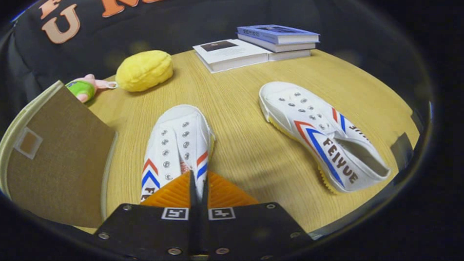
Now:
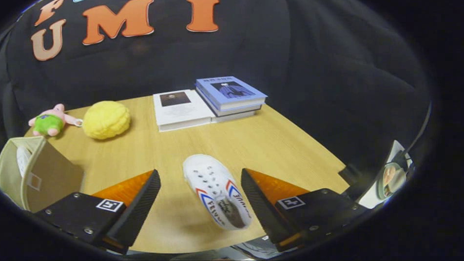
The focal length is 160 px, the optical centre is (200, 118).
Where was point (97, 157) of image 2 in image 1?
[135, 113]
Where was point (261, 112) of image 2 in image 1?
[316, 54]
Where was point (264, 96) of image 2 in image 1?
[317, 34]
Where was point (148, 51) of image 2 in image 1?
[177, 9]
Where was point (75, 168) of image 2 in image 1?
[106, 125]
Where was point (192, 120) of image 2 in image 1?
[248, 56]
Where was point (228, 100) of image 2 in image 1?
[283, 34]
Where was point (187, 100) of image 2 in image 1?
[233, 44]
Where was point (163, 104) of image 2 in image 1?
[207, 50]
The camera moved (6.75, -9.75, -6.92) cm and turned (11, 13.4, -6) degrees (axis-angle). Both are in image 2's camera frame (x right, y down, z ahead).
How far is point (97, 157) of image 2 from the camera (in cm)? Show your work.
Same point in image 1: (135, 113)
Lens distortion: too large to triangulate
Depth by eye ≈ 36.0 cm
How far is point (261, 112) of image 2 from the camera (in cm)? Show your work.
Same point in image 1: (316, 54)
Lens distortion: too large to triangulate
Depth by eye ≈ 55.1 cm
